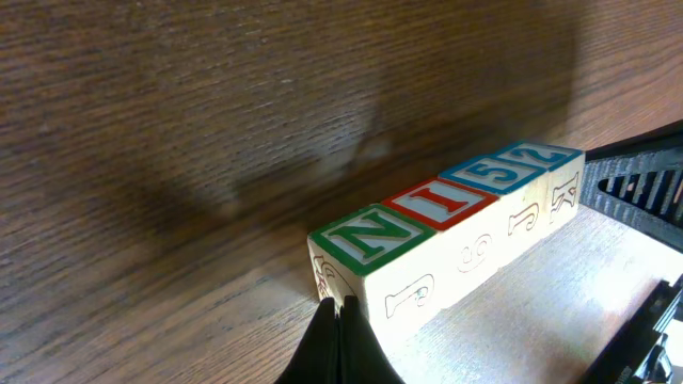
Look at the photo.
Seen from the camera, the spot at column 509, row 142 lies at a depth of 16.4 centimetres.
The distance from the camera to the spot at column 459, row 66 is 13.2 centimetres.
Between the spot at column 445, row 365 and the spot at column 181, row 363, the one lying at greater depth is the spot at column 445, row 365.
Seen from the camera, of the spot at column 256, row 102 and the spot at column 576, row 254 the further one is the spot at column 576, row 254.
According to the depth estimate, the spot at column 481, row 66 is 13.9 centimetres from the camera.
